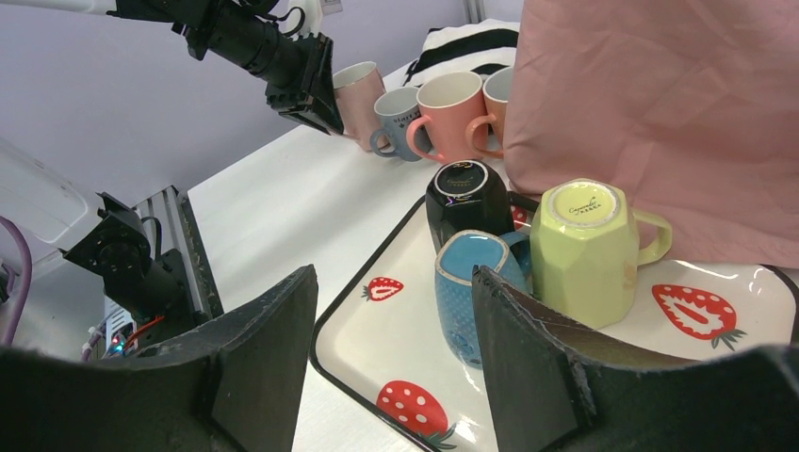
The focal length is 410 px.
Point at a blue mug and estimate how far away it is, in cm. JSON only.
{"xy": [473, 249], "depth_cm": 30.5}
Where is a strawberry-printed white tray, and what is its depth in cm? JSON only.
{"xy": [711, 310], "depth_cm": 32.3}
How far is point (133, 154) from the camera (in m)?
0.700
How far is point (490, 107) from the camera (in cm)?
45.9
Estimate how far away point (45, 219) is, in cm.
39.0
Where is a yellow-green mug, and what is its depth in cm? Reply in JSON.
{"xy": [589, 256], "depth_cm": 28.3}
